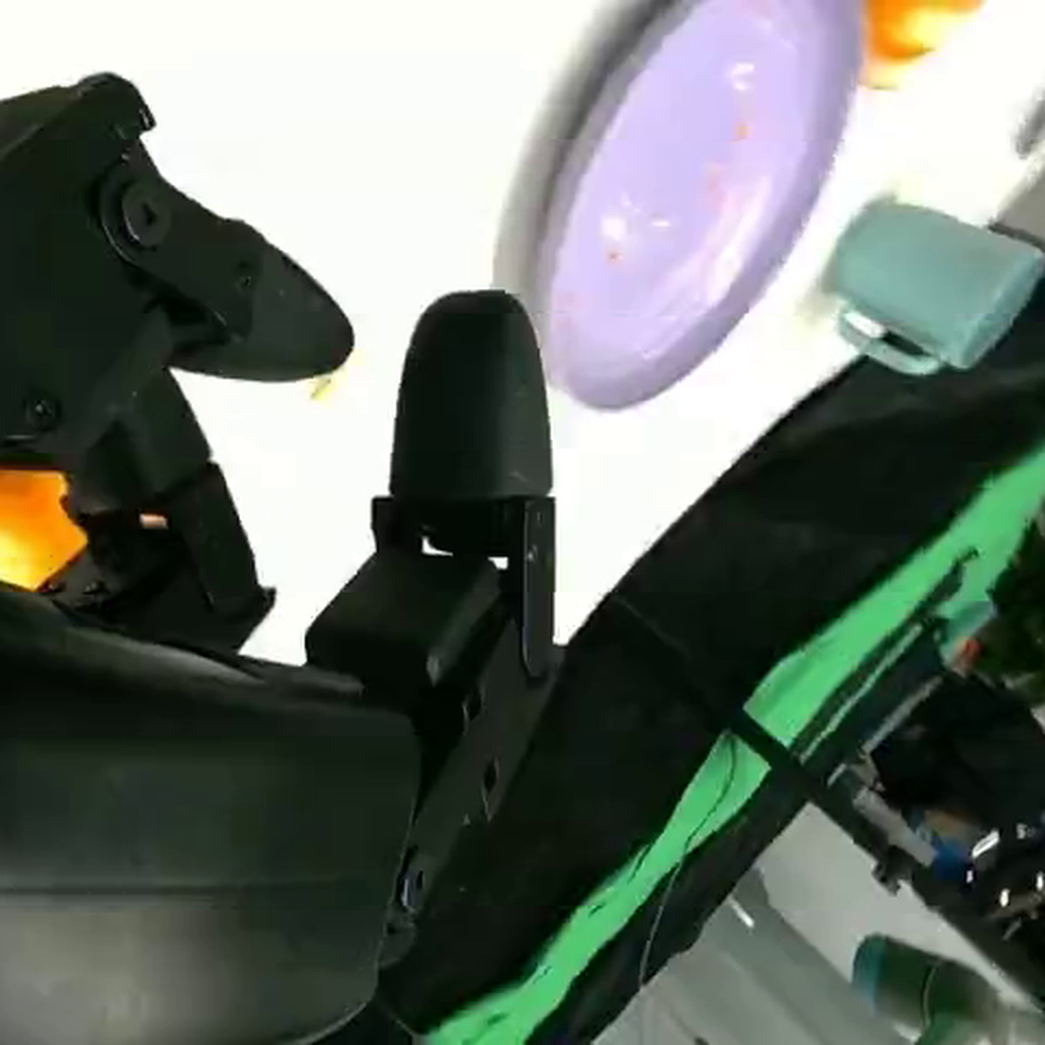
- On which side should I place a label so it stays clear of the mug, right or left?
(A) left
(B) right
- A
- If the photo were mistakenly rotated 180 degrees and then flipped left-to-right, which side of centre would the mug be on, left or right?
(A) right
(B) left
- A
